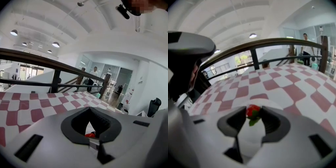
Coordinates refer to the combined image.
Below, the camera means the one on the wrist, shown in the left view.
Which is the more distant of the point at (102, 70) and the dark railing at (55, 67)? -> the point at (102, 70)
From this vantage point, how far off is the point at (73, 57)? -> 323.3 cm
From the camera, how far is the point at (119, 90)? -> 316.4 cm
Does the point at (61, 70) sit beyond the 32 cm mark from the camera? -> yes
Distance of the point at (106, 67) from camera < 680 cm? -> yes
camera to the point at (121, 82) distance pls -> 292.5 cm
